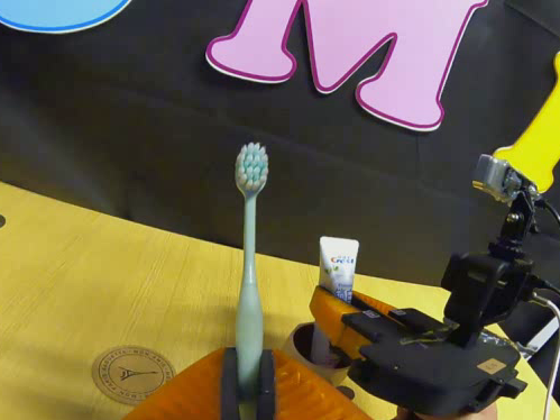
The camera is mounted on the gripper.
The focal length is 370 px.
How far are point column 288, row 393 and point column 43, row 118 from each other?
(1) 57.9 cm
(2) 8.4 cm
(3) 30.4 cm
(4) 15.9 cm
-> 1
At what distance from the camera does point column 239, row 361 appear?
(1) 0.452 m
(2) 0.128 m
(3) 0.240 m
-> 2
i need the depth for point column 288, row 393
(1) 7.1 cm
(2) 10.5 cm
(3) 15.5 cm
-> 2
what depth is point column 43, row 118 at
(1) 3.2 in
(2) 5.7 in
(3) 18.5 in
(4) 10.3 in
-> 3
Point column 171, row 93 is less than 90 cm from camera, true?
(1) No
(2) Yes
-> 2
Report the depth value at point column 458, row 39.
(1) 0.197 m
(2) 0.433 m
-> 2
